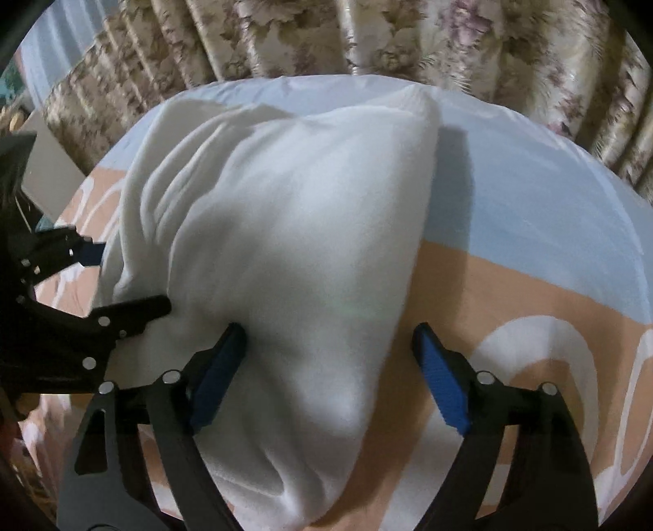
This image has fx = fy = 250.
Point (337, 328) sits 9.4 cm from the camera.
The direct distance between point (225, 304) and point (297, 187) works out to 6.6 cm.
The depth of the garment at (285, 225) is 11.2 cm.
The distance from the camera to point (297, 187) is 11.9 cm.
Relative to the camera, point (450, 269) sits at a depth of 13.3 cm.
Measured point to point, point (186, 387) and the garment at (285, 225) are 7.8 cm apart.
